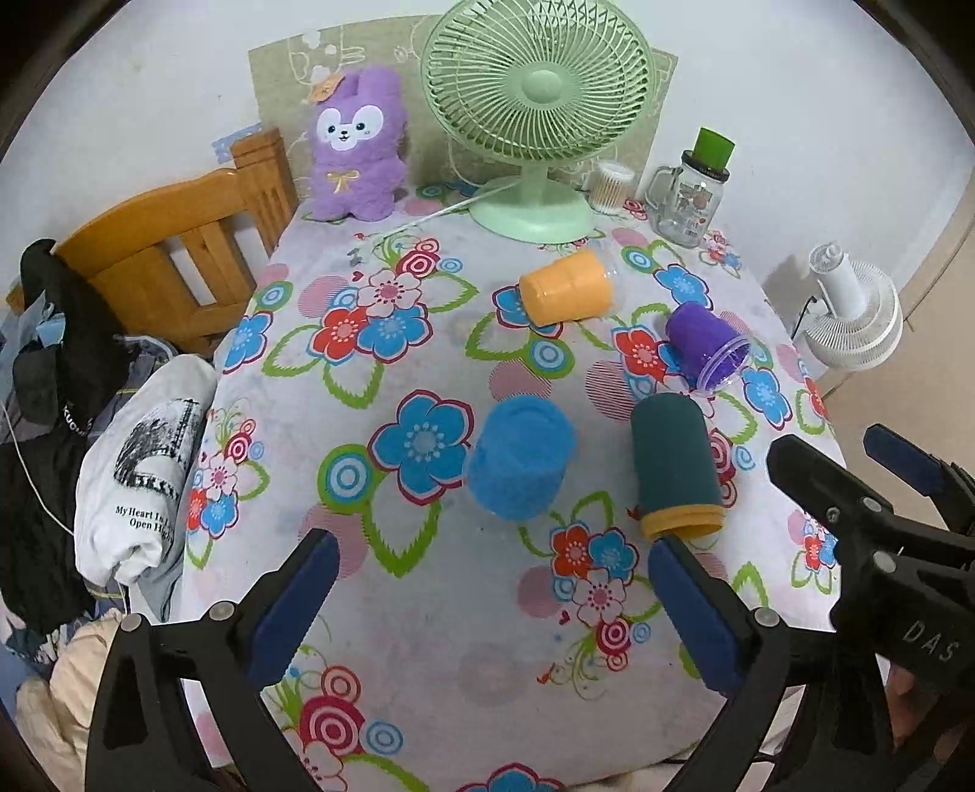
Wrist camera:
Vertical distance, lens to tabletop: 27.1 cm.
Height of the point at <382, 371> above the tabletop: 0.0 cm.
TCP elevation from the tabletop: 13.9 cm.
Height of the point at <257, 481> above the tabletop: 0.0 cm.
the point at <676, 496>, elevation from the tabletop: 5.2 cm.
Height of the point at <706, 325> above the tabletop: 5.7 cm.
